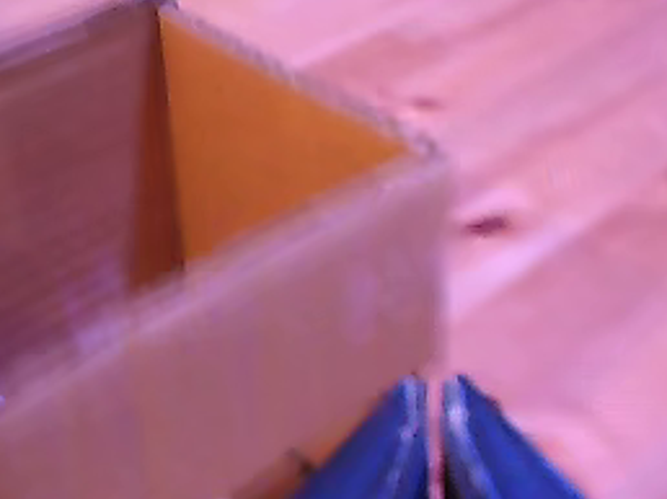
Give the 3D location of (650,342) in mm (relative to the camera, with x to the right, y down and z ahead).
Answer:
(124, 36, 457)

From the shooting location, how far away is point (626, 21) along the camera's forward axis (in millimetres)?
653

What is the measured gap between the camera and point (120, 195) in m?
0.353

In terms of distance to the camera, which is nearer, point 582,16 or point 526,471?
point 526,471

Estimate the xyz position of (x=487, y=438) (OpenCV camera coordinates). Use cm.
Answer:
(1.5, 1.8, 11.3)

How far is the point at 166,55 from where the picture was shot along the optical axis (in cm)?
33.0

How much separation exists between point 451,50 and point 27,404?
0.448 meters

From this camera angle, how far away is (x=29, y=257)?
0.345 meters

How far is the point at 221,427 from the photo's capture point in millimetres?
264

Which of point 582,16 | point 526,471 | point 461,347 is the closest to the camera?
point 526,471

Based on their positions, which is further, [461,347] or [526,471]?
[461,347]

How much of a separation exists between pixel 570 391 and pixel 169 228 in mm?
166

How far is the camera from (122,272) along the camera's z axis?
14.59 inches

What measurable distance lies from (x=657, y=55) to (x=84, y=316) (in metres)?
0.382

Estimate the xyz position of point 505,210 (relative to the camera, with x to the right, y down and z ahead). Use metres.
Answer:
(0.077, -0.017, 0.520)

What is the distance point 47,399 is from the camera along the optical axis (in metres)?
0.224

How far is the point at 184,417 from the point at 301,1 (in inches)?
17.91

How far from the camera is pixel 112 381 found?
23.4 cm

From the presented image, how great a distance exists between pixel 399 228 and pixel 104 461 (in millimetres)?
84

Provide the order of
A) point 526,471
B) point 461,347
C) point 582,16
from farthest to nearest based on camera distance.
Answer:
point 582,16 → point 461,347 → point 526,471

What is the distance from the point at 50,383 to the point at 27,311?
136mm

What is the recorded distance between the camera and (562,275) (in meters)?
0.488
